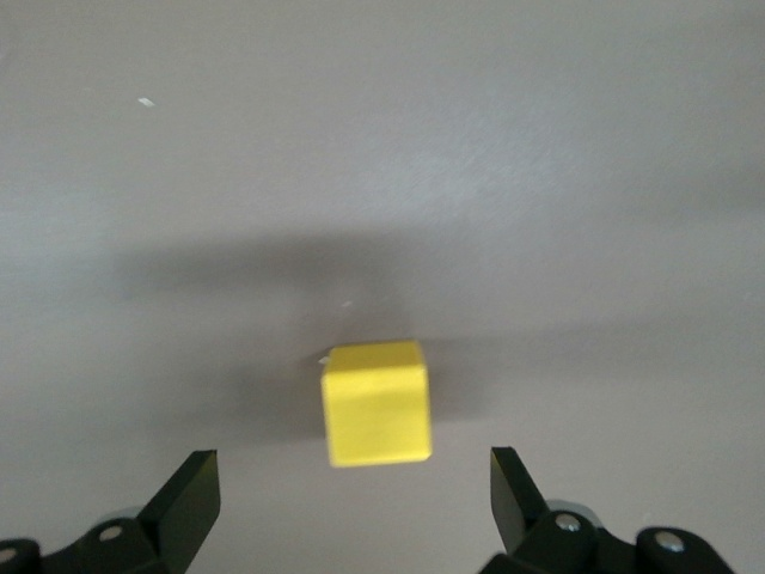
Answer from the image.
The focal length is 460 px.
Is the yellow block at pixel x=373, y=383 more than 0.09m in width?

No.

